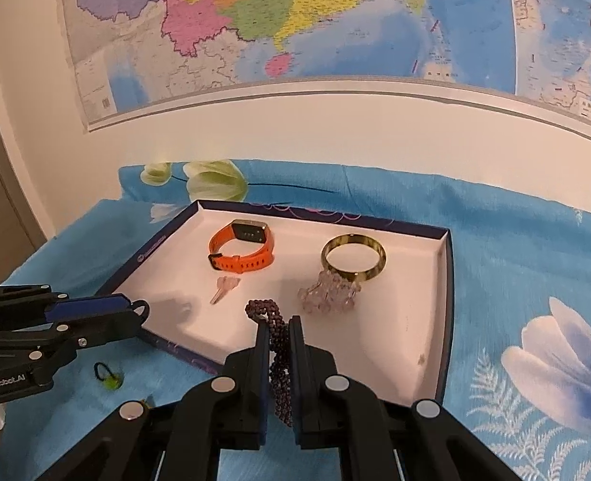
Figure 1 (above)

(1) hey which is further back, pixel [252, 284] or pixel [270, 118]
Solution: pixel [270, 118]
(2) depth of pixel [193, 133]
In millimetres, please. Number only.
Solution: 429
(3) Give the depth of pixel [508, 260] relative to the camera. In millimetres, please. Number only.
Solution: 249
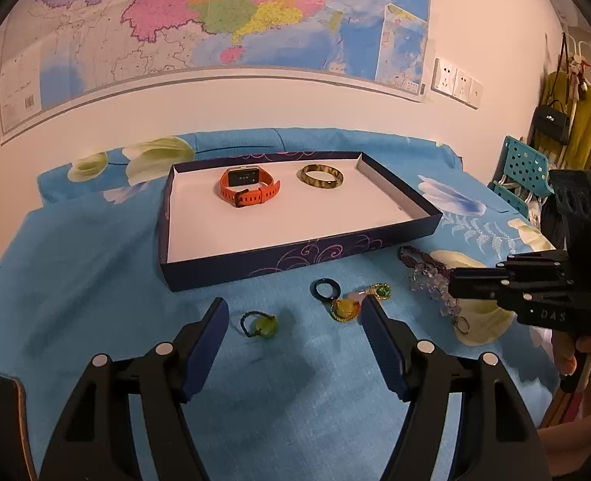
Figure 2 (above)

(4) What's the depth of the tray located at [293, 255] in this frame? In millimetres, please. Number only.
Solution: 195
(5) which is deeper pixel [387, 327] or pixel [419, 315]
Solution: pixel [419, 315]
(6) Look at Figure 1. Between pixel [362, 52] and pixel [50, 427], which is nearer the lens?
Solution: pixel [50, 427]
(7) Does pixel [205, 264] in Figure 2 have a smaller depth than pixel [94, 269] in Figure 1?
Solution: yes
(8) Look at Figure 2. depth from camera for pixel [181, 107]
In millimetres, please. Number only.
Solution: 311
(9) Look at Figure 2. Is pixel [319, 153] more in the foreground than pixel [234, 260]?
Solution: no
